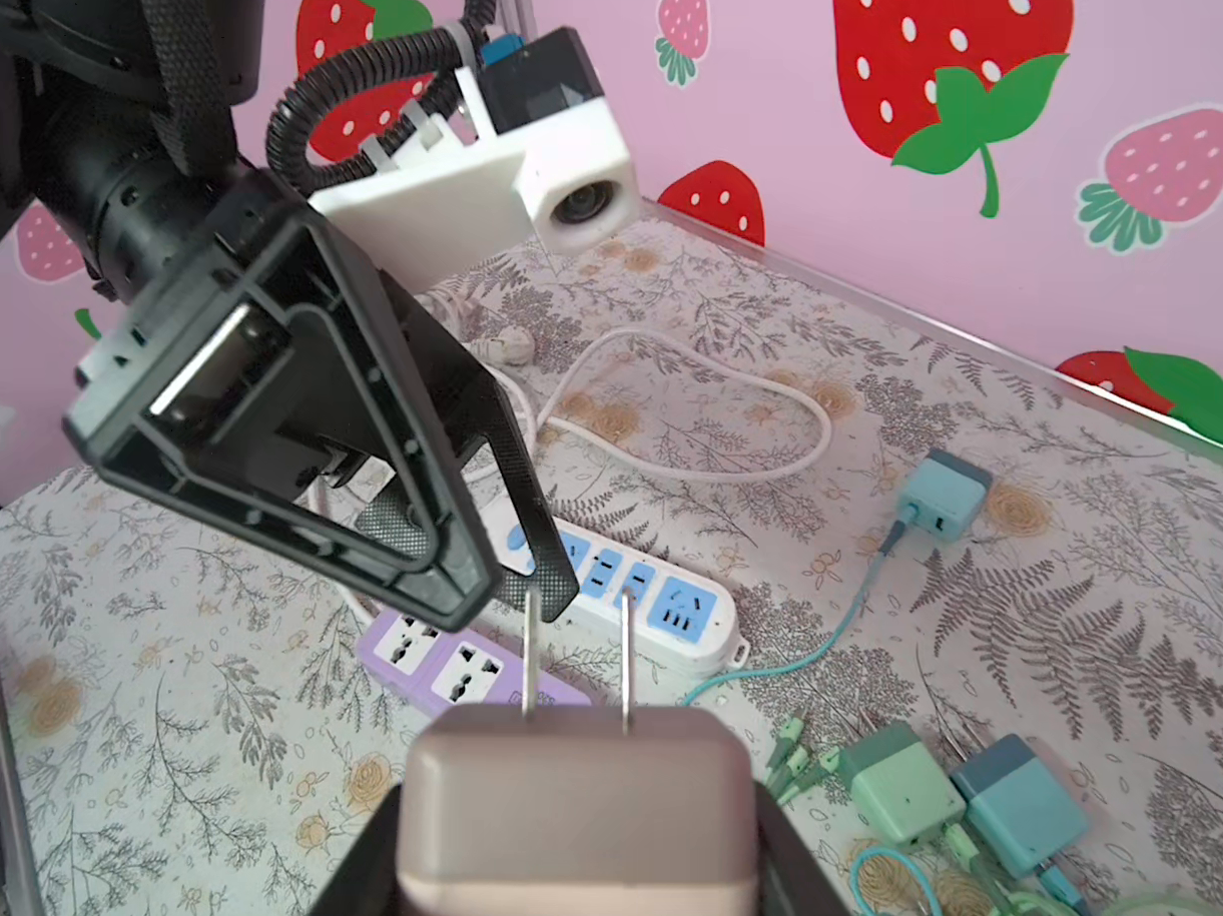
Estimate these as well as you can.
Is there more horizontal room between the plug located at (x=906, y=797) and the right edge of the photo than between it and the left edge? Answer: no
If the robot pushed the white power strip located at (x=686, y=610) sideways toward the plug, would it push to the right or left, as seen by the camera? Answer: right
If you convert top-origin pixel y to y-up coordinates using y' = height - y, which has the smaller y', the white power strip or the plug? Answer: the plug
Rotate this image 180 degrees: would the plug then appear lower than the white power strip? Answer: no
